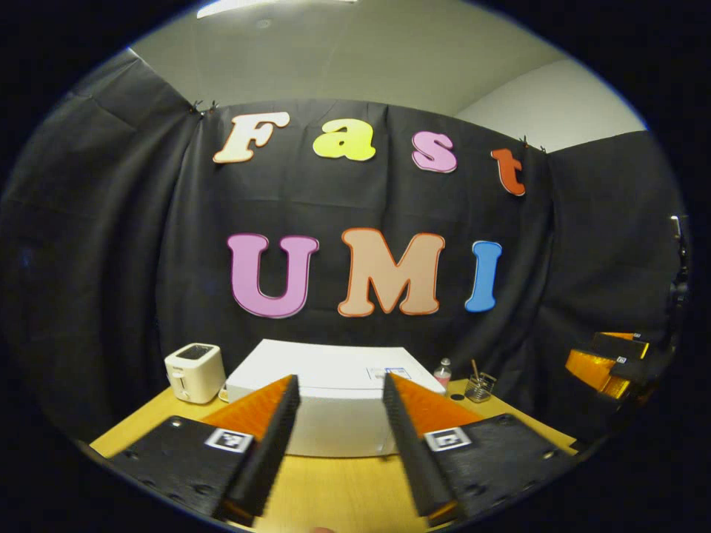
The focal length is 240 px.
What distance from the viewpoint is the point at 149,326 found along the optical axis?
571mm

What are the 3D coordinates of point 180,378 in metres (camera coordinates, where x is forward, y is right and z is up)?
(0.418, -0.446, -0.329)

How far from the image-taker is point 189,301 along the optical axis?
678 mm

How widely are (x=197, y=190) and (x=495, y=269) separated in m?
1.19

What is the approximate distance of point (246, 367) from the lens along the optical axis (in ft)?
1.27

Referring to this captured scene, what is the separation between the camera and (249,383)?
327 mm

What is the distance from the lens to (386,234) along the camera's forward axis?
0.77 meters

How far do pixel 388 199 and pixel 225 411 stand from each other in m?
0.80

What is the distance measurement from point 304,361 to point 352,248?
0.42m

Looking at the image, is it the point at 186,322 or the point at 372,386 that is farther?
the point at 186,322

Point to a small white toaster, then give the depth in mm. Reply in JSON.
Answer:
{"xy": [195, 373], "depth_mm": 456}

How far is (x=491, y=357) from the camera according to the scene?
2.720 feet

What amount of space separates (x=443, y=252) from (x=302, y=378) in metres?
0.64

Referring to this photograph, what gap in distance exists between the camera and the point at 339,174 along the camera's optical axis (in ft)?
2.51

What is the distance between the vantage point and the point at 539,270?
85.6 cm

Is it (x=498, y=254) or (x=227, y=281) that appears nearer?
(x=227, y=281)

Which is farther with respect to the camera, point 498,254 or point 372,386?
point 498,254

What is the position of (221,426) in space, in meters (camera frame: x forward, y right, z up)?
(0.067, -0.057, -0.080)

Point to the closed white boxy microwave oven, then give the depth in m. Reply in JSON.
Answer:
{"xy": [339, 400], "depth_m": 0.341}
